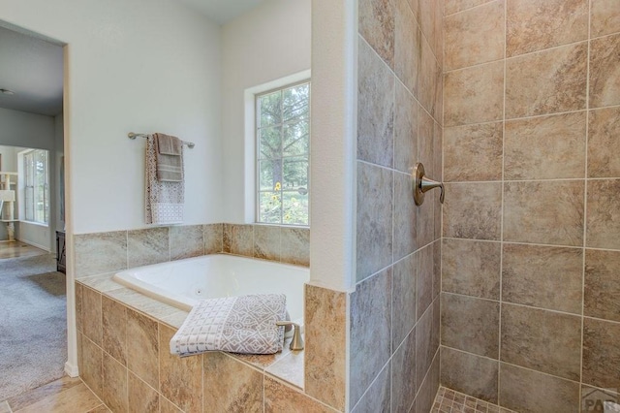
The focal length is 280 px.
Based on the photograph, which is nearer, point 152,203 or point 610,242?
point 610,242

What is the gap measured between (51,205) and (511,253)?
7.63 m

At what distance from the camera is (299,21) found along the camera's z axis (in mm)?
2213

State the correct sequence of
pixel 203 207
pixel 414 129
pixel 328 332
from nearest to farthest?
pixel 328 332 < pixel 414 129 < pixel 203 207

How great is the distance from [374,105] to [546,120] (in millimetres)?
1161

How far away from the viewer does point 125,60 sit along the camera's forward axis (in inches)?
82.0

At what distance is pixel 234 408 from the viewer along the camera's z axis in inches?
36.5

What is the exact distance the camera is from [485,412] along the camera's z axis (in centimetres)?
149

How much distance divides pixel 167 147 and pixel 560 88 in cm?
250

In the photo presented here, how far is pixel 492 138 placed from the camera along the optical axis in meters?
1.53

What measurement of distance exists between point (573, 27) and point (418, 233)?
1214mm

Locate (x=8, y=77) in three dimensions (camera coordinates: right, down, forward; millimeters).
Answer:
(-3816, -1635, 3576)

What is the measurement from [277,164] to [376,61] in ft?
6.00

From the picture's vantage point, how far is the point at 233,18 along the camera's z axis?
2660mm

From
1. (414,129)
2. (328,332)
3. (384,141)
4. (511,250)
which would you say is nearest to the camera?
(328,332)

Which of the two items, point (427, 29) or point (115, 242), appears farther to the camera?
point (115, 242)

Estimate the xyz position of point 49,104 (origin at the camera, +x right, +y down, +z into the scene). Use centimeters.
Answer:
(-435, -171, 473)

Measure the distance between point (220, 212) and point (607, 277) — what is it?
2725 mm

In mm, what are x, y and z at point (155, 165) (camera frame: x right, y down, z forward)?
(-1203, -320, 2201)

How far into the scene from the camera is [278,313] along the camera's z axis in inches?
44.1

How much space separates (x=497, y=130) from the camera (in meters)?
1.52

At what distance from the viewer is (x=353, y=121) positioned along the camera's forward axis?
68cm

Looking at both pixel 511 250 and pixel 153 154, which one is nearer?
pixel 511 250
